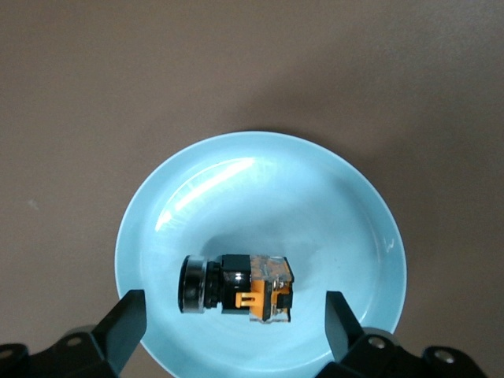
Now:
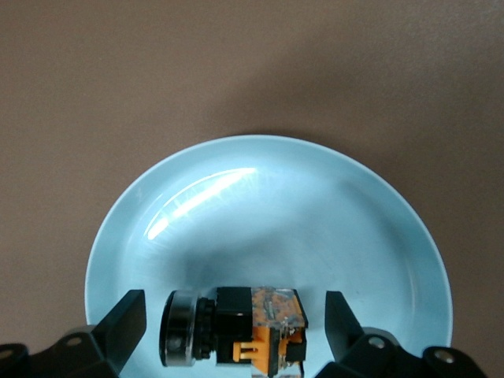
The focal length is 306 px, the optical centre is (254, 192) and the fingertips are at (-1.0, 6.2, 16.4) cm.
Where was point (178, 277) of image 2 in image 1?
[190, 247]
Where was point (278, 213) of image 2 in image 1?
[273, 195]
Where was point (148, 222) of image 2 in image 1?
[165, 202]
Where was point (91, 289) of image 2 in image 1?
[120, 258]
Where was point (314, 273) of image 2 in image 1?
[302, 246]
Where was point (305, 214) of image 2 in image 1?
[295, 197]
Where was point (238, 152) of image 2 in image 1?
[241, 145]
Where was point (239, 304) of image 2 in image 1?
[240, 266]
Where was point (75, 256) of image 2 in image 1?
[104, 231]
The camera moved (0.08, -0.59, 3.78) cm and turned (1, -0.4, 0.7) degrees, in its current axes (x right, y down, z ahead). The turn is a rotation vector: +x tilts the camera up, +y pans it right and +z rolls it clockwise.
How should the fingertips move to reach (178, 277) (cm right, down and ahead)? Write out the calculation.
Match in image 1: (190, 247)
Lens distortion: small
Without the rotation = (190, 247) rotated by (-1, 0.4, -0.7) degrees = (193, 253)
Parallax in y = 253 - 277 = -24 px
Pixels from centre = 253 - 192 = 61 px
Depth = (focal length · move down - pixels from centre · move ahead) / parallax = (306 · (-0.59) - 61 · 3.78) / (-24) = (-180.54 - 230.58) / (-24) = -411.12 / (-24) = 17.1 cm
Right of the camera = (x - centre x) · depth / focal length = (178 - 254) · 17.1 / 306 = -4.2 cm
Down from the camera = (y - centre y) · depth / focal length = (277 - 192) · 17.1 / 306 = 4.8 cm
From the fingertips = (right, down, depth) - fingertips = (-4.2, 4.8, 17.1) - (-1.0, 6.2, 16.4) = (-3.2, -1.4, 0.7) cm
If I closed now, would that point be between the fingertips? maybe
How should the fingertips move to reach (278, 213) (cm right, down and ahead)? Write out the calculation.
Match in image 1: (273, 195)
Lens distortion: small
Without the rotation = (273, 195) rotated by (-1, 0.4, -0.7) degrees = (275, 200)
Parallax in y = 200 - 213 = -13 px
Pixels from centre = 200 - 192 = 8 px
Depth = (focal length · move down - pixels from centre · move ahead) / parallax = (306 · (-0.59) - 8 · 3.78) / (-13) = (-180.54 - 30.24) / (-13) = -210.78 / (-13) = 16.2 cm
Right of the camera = (x - centre x) · depth / focal length = (278 - 254) · 16.2 / 306 = 1.3 cm
Down from the camera = (y - centre y) · depth / focal length = (213 - 192) · 16.2 / 306 = 1.1 cm
From the fingertips = (right, down, depth) - fingertips = (1.3, 1.1, 16.2) - (-1.0, 6.2, 16.4) = (2.3, -5.1, -0.2) cm
If I closed now, would that point be between the fingertips? no
